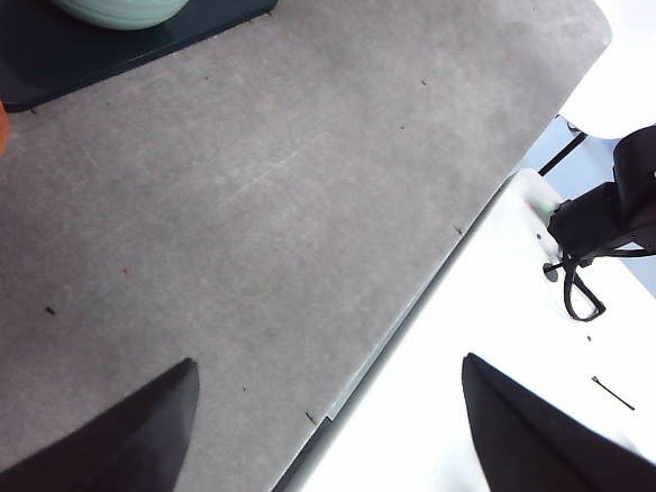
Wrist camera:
Question: Check: pixel x=205, y=395 nearer than 71 cm to camera? (yes/no)
Answer: Yes.

Question: Checking: how far is pixel x=103, y=140 from the bowl seen at x=98, y=6?
Answer: 7.8 cm.

Question: Could you estimate how far the bowl seen at x=98, y=6 is from the camera?
Answer: 30.3 cm.

Question: How far is it from pixel x=237, y=30 over to pixel x=151, y=134?
Answer: 13.1 cm.

Question: how far apart pixel x=21, y=14 and pixel x=237, y=430
Answer: 28.8 cm.

